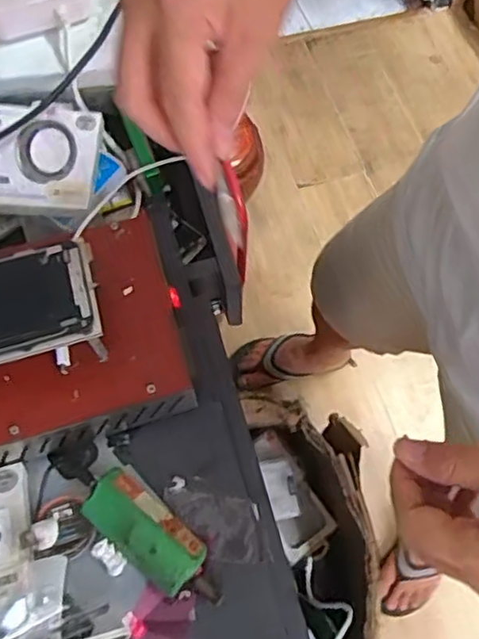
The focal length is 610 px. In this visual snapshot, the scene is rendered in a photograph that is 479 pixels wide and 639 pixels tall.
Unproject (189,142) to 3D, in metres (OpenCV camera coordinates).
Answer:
(-0.025, -0.092, 0.310)

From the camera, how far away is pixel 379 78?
5.436 feet

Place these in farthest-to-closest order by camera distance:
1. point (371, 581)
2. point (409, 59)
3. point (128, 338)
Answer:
point (409, 59), point (371, 581), point (128, 338)

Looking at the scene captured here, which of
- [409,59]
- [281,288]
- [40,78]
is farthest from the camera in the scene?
[409,59]

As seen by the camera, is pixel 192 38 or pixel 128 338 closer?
pixel 192 38

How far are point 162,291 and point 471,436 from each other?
0.313 m

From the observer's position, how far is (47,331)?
44.1 cm

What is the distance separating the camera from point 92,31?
2.025 ft

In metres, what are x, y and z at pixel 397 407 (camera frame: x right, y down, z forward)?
(0.343, 0.182, 1.313)

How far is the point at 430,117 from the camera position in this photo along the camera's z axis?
158.5 centimetres

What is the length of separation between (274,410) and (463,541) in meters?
0.733

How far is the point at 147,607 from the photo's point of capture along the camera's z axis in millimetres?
499

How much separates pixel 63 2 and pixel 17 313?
0.338 metres

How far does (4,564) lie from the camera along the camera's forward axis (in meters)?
0.474

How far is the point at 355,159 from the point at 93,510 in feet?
4.217

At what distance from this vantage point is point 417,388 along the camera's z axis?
1.318 m

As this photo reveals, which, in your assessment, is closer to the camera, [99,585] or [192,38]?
[192,38]

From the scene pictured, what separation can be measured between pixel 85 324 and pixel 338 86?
1.443 m

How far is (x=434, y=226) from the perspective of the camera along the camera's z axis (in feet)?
1.677

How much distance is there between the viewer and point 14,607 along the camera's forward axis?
458mm

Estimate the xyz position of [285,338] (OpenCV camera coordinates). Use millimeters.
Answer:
(107, 35, 1350)

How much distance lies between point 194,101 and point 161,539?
12.90 inches

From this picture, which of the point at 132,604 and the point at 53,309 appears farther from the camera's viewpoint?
the point at 132,604
